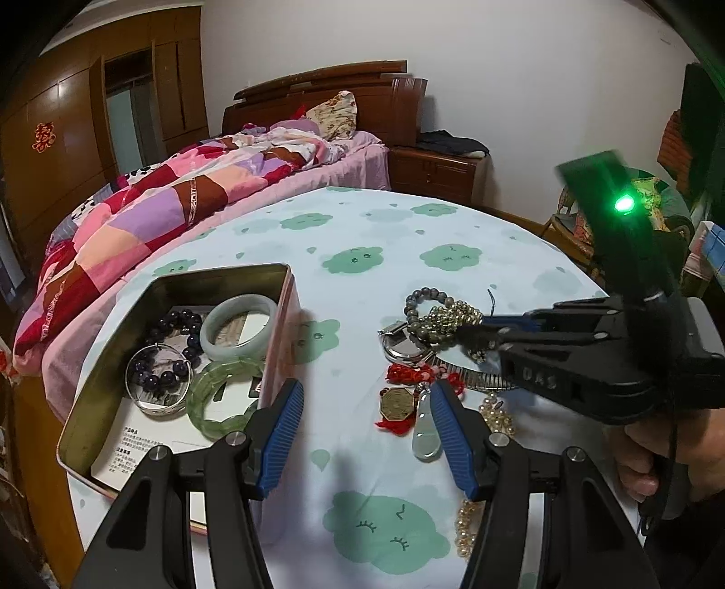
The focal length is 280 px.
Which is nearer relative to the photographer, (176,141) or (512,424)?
(512,424)

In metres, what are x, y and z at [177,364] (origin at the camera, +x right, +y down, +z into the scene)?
(-0.145, 0.040, 0.176)

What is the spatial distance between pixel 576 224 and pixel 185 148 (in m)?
2.611

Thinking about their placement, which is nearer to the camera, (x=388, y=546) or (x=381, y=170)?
(x=388, y=546)

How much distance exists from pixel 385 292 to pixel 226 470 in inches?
8.38

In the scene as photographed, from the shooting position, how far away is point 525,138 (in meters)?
1.275

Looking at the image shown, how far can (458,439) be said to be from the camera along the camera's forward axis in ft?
0.266

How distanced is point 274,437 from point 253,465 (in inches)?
0.53

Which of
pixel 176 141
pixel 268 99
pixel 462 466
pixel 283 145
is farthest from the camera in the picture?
pixel 176 141

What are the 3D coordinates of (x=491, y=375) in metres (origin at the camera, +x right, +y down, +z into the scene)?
(0.089, 0.045, 0.180)

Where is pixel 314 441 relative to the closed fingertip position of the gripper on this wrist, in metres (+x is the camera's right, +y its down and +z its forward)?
(-0.031, 0.043, 0.023)

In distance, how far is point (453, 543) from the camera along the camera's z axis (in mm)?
103

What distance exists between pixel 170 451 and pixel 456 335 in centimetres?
18.9

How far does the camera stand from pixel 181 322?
22.2cm

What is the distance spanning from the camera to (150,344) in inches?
7.71

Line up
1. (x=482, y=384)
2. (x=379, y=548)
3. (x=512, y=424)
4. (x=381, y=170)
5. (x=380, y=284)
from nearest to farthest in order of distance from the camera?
(x=379, y=548)
(x=512, y=424)
(x=482, y=384)
(x=380, y=284)
(x=381, y=170)

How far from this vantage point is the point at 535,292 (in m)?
0.245

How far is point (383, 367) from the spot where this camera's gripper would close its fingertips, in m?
0.067

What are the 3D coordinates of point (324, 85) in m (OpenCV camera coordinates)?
(-0.295, -1.635, 1.500)

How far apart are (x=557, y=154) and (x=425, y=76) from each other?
979 millimetres

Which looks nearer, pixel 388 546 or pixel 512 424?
pixel 388 546

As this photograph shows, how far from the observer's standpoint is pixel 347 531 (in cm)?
11.3

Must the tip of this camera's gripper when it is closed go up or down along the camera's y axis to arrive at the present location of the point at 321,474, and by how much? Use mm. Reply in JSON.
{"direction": "down", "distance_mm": 57}

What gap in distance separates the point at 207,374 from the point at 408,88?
5.999ft

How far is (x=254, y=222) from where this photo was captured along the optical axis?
36.7cm

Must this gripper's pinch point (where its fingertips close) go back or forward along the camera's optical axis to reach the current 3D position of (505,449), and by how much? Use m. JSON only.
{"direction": "back", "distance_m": 0.062}

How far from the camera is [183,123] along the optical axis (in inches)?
84.46
